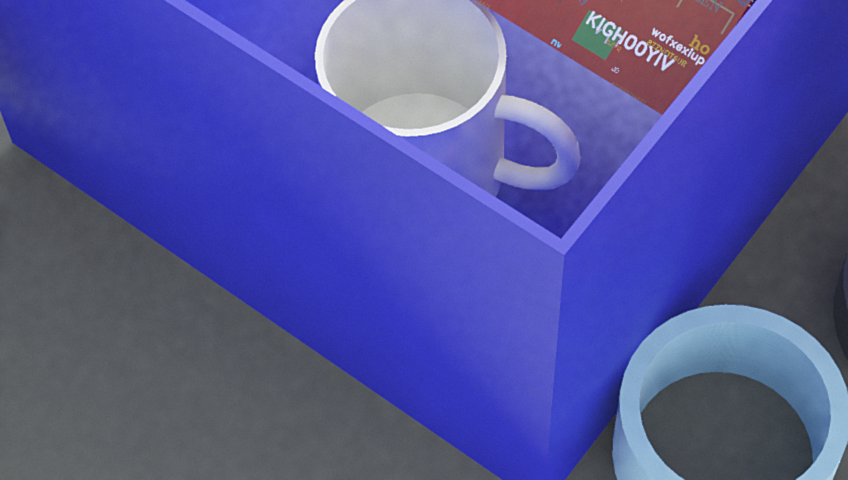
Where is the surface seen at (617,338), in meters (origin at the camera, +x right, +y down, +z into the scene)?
(0.075, 0.038, 0.767)

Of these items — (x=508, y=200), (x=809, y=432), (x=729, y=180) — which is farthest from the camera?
(x=508, y=200)

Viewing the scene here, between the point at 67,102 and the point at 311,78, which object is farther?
the point at 311,78

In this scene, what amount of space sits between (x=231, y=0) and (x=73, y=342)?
189 mm

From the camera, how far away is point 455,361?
2.510ft

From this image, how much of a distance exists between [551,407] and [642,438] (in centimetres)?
6.7

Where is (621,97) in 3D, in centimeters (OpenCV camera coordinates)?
(9.1, -6.6, 91.9)

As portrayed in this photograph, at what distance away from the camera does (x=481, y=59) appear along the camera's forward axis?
2.843 feet

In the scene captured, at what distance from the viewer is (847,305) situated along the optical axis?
833 millimetres

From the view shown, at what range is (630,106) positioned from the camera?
36.10 inches

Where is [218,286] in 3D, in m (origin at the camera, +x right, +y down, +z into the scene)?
(-0.091, 0.021, 0.880)

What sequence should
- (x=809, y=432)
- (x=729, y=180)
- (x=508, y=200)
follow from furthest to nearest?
(x=508, y=200) → (x=809, y=432) → (x=729, y=180)

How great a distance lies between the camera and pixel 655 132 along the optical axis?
65.5 centimetres

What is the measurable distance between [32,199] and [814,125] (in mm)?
351

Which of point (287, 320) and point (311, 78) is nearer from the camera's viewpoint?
point (287, 320)

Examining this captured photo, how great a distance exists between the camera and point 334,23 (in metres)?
0.836

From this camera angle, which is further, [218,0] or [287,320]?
[218,0]

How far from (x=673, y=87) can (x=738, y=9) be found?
4.0 cm

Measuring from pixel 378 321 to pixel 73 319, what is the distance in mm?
161

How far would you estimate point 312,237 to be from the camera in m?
0.764

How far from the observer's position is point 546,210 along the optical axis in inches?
35.09

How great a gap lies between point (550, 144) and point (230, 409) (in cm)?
19.1

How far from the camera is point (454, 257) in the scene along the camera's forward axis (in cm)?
69.1
